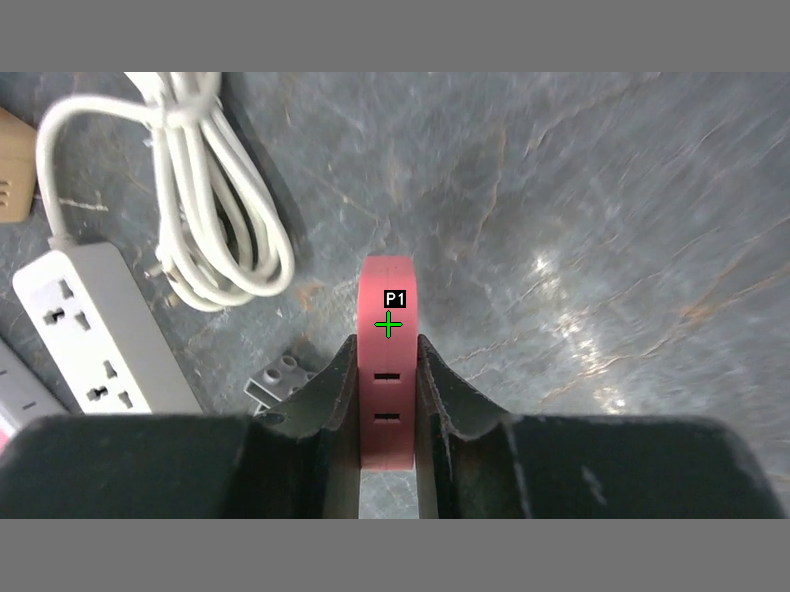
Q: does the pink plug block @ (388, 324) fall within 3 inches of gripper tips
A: Yes.
